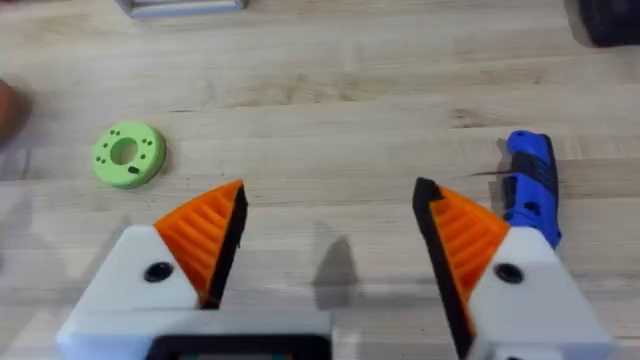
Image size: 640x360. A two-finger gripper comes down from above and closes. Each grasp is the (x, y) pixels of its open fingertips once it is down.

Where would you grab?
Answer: [[106, 192], [131, 157]]

